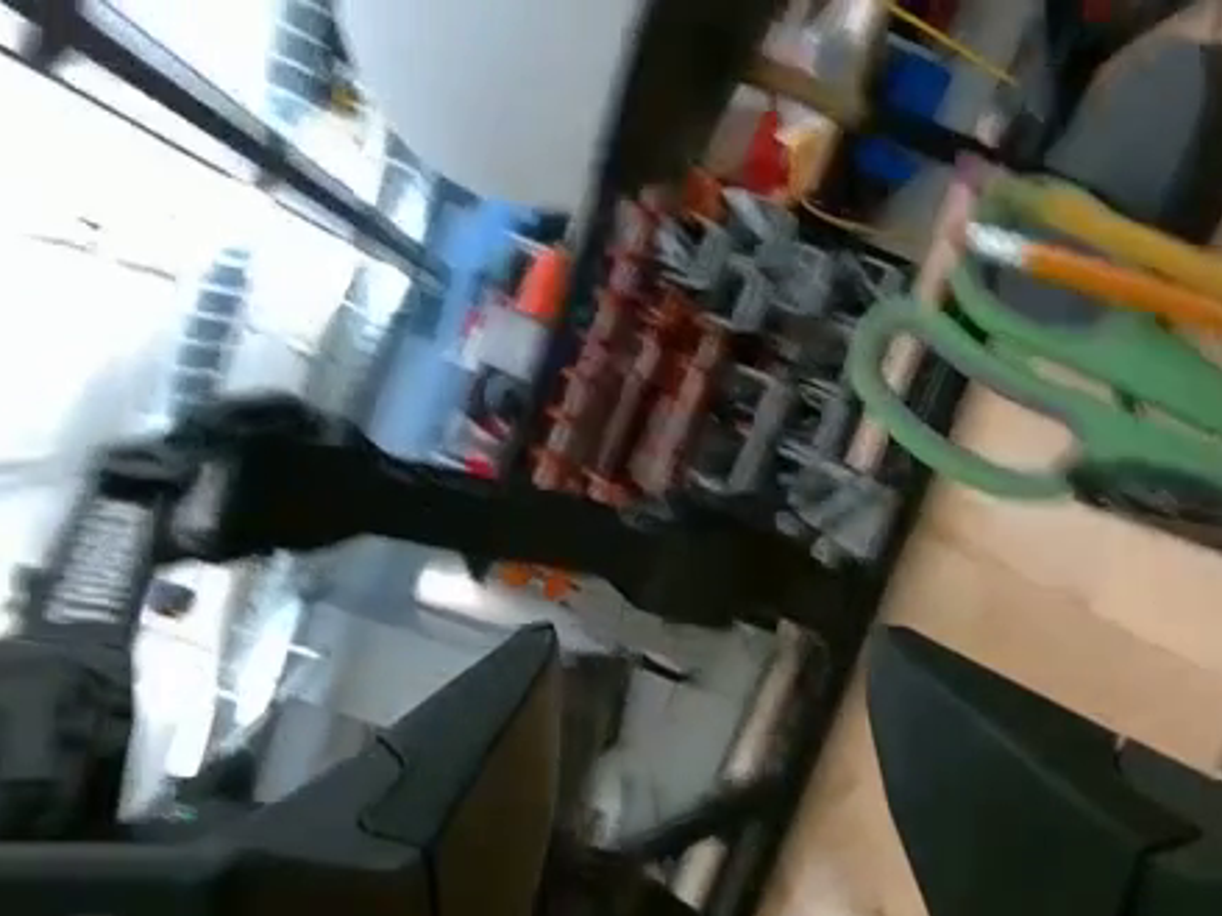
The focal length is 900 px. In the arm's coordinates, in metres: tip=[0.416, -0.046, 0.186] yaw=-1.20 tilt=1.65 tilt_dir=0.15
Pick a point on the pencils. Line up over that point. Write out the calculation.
Pencils: pixel (1206, 279)
Going straight down, the gripper lands: right of the image
Gap right in the image ≈ 0.088 m, ignoring height (the point only appears left of the landing spot because of the viewpoint)
Gap up in the image ≈ 0.081 m
Image right, in the arm's axes = (cos(yaw), sin(yaw)) = (cos(-1.20), sin(-1.20)) = (0.362, -0.932)
Image up, in the arm's axes = (-sin(yaw), cos(yaw)) = (0.932, 0.362)
Move = gap right × image right + gap up × image up = 0.088 × (0.362, -0.932) + 0.081 × (0.932, 0.362) = (0.107, -0.053) m
Target = tip + move = (0.416, -0.046) + (0.107, -0.053) = (0.523, -0.099) m
Distance to move = √(0.107² + (-0.053)²) = 0.119 m
Lined up before moving (within 0.02 m)? 0.119 ≥ 0.02, so no
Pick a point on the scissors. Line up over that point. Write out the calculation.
Scissors: pixel (1067, 393)
Going straight down, the gripper lands: right of the image
Gap right in the image ≈ 0.062 m, ignoring height (the point only appears left of the landing spot because of the viewpoint)
Gap up in the image ≈ 0.111 m
Image right, in the arm's axes = (cos(yaw), sin(yaw)) = (cos(-1.20), sin(-1.20)) = (0.362, -0.932)
Image up, in the arm's axes = (-sin(yaw), cos(yaw)) = (0.932, 0.362)
Move = gap right × image right + gap up × image up = 0.062 × (0.362, -0.932) + 0.111 × (0.932, 0.362) = (0.126, -0.018) m
Target = tip + move = (0.416, -0.046) + (0.126, -0.018) = (0.542, -0.064) m
Distance to move = √(0.126² + (-0.018)²) = 0.127 m
Lined up before moving (within 0.02 m)? 0.127 ≥ 0.02, so no
